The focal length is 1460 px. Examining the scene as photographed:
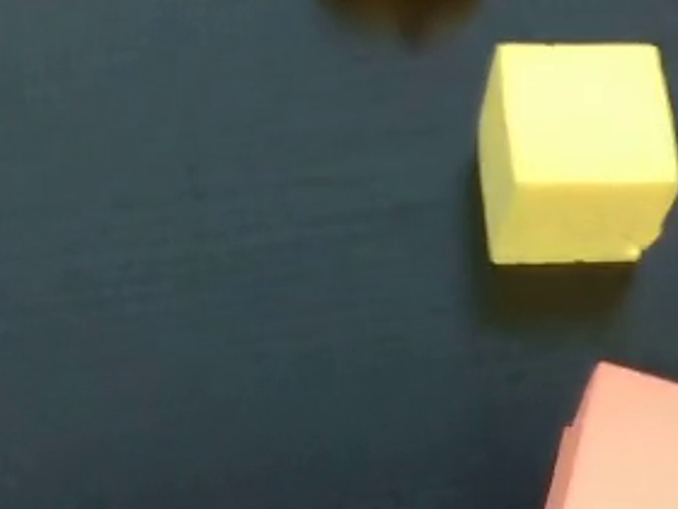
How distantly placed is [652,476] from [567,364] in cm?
5.3

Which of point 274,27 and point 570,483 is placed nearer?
point 570,483

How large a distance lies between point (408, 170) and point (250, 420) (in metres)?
0.07

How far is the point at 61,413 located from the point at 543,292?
0.360 ft

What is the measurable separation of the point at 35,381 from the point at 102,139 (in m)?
0.06

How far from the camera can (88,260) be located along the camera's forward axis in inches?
13.03

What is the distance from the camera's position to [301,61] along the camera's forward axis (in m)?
0.36

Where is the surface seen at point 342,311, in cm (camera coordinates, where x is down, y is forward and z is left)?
(1.3, 32.7, -0.1)

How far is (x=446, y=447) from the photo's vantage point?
31.2cm

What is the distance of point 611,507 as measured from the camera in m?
0.27

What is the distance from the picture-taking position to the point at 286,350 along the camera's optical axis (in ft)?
1.06

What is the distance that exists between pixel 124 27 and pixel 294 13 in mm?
42

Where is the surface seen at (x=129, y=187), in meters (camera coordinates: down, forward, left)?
(-0.015, 0.341, 0.048)

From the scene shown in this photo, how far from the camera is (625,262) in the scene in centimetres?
33.7

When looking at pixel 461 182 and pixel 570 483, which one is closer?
pixel 570 483

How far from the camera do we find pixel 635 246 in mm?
330

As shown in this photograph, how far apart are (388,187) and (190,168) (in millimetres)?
47

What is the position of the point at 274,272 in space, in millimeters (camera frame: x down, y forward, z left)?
(4, 331, 15)

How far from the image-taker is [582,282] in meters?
0.33

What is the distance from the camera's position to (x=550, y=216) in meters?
0.32

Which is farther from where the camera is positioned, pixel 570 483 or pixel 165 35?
pixel 165 35
